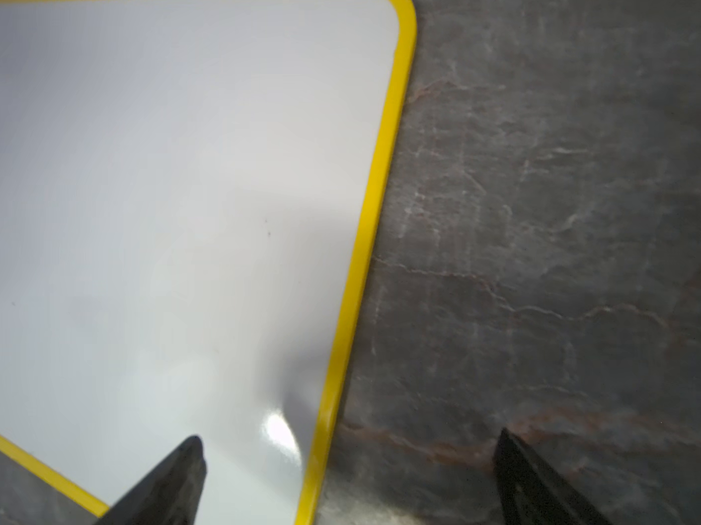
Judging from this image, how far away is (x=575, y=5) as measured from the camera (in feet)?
0.334

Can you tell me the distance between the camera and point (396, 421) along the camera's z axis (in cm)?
10.7

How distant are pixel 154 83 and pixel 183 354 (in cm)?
10.9

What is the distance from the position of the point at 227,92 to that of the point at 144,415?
4.99 inches

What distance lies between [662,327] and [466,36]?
9.8 cm

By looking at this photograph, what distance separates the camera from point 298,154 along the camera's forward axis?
0.403ft

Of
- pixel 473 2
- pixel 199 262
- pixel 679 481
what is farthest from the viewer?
pixel 199 262

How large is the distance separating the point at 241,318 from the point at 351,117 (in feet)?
0.261

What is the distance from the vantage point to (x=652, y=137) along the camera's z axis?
0.306ft

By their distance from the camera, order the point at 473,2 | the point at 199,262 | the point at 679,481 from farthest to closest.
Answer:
the point at 199,262
the point at 473,2
the point at 679,481

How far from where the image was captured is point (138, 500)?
0.235 feet

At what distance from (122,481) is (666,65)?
231 mm

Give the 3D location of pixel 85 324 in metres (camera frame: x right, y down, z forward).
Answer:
(-0.119, 0.026, 0.148)

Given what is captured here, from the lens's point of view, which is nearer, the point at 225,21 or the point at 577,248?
the point at 577,248

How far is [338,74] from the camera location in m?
0.121

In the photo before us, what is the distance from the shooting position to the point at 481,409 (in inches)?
3.95

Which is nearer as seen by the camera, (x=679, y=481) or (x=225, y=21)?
(x=679, y=481)

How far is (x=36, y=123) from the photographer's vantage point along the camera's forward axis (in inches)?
6.60

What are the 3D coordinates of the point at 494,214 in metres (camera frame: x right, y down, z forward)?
(0.044, -0.014, 0.104)

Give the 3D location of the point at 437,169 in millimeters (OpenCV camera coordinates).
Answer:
(28, -28, 110)

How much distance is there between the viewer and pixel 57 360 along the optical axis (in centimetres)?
15.2

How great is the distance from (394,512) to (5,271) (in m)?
0.209
